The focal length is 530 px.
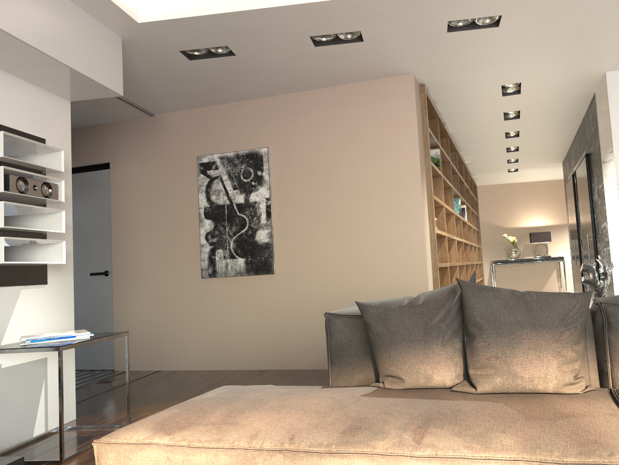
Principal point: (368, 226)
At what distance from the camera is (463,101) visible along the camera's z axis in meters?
5.46

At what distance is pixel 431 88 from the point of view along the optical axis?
4989mm

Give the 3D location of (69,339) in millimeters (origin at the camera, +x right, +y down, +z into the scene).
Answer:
(-1599, 600, 2850)

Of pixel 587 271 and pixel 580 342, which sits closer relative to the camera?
pixel 580 342

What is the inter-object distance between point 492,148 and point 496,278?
428 cm

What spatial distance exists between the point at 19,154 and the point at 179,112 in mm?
2168

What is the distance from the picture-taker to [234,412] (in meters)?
1.73

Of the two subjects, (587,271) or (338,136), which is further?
(338,136)

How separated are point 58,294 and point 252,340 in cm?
186

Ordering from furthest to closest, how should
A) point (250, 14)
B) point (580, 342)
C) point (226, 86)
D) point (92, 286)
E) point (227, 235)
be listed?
point (92, 286) → point (227, 235) → point (226, 86) → point (250, 14) → point (580, 342)

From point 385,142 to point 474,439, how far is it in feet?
11.5

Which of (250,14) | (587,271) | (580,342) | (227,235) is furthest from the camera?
(227,235)

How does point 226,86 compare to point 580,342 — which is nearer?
point 580,342

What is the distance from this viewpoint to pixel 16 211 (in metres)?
3.02

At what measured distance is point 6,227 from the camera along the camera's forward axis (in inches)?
107

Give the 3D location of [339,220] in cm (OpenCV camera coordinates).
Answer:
(-25, -6, 470)

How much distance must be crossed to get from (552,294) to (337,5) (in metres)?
2.34

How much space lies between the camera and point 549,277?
11.2 metres

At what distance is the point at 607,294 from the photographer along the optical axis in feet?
18.6

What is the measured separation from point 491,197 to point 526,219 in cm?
89

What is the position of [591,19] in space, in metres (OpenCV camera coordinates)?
(1.57, -1.46, 3.74)

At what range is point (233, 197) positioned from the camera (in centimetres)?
497

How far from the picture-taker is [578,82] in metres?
5.07
